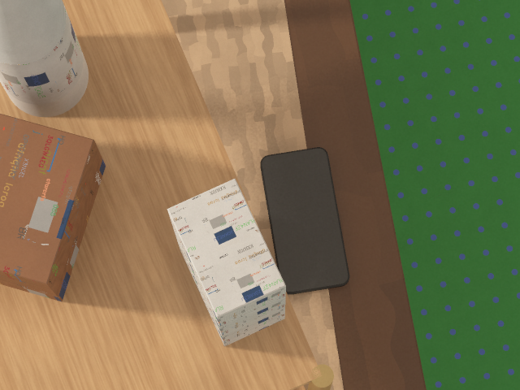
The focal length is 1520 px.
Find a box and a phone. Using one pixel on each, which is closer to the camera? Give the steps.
Box: pixel (229, 262), depth ≈ 115.4 cm
Phone: pixel (305, 220), depth ≈ 165.5 cm
Comparison: 115.4 < 165.5
Closer: box
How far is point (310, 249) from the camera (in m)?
1.648
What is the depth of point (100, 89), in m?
1.362
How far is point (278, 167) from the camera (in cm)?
166.9
